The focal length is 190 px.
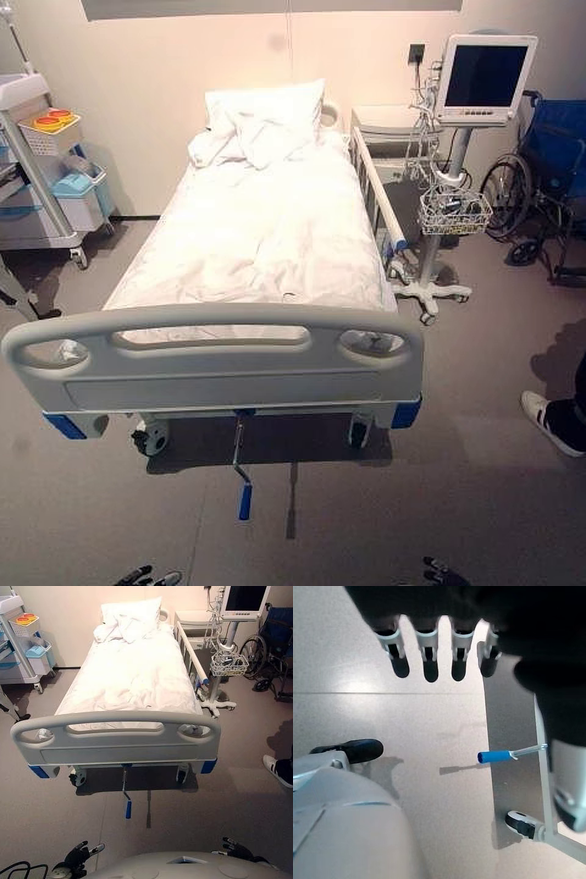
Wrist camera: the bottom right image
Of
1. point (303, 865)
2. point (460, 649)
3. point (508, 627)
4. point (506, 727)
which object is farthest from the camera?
point (506, 727)

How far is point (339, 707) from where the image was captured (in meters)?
0.60

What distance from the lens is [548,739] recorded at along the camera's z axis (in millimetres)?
92

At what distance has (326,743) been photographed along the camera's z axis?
585 millimetres

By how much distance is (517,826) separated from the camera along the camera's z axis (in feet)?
2.37

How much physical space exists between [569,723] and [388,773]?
0.62 metres

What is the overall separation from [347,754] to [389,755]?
12.6cm

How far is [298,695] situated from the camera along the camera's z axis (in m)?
0.57

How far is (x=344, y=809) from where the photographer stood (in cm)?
14.7

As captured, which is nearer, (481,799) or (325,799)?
(325,799)

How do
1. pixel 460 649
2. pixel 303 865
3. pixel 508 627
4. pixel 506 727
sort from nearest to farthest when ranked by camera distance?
pixel 508 627 < pixel 303 865 < pixel 460 649 < pixel 506 727

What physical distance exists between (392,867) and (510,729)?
34.57 inches

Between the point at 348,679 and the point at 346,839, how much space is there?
599 millimetres

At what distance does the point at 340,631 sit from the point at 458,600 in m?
0.68

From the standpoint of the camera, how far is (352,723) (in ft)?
2.02

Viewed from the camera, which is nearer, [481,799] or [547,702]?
[547,702]

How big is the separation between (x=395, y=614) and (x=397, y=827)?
0.13 metres

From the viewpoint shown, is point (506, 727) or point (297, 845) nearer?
point (297, 845)

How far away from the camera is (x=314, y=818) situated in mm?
138

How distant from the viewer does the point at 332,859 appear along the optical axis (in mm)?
101

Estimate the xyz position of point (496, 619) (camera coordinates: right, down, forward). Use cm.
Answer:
(2.0, -3.9, 6.6)

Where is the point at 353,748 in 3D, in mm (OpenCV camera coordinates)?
(-259, 49, 586)

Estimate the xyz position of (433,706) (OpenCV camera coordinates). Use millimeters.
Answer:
(-23, -98, 728)
